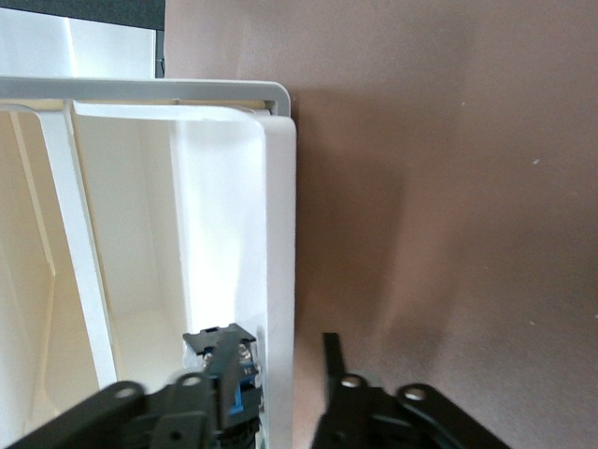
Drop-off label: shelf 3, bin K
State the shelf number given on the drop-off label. Shelf 3
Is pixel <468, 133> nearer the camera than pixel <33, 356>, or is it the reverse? Pixel <468, 133>
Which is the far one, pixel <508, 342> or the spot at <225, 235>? The spot at <225, 235>
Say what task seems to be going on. Gripping or moving a plastic container
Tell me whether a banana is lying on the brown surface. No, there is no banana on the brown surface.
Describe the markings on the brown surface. Small scattered pale specks
